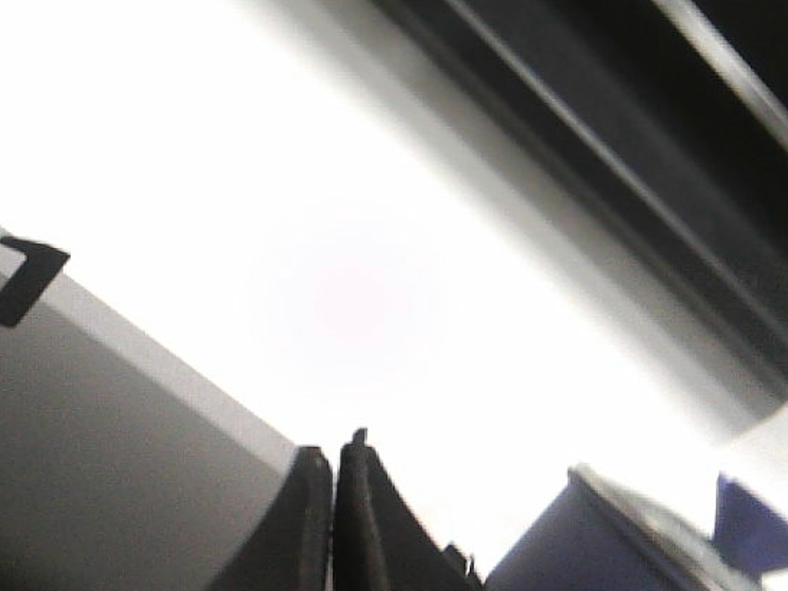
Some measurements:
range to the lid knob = 35.1cm.
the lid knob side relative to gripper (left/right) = Right.
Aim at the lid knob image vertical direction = Down.
